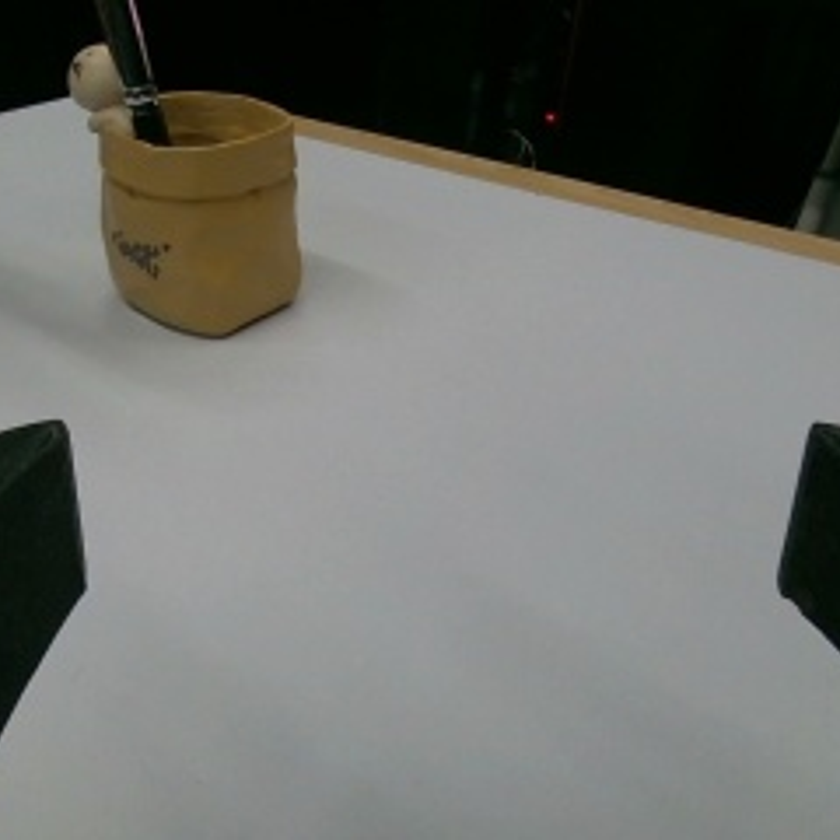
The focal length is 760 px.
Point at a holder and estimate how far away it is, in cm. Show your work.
Pixel: (201, 211)
Opposite edges: (101, 218), (294, 211)
Size in the image = √((294 − 101)² + (218 − 211)²) = 193 px
Actual size ≈ 7.7 cm
Distance = focal length × actual size ÷ size in the image = 760 × 7.7 ÷ 193 = 30.3 cm
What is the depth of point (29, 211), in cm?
41.3
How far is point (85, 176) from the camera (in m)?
0.458
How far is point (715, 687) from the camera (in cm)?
17.7
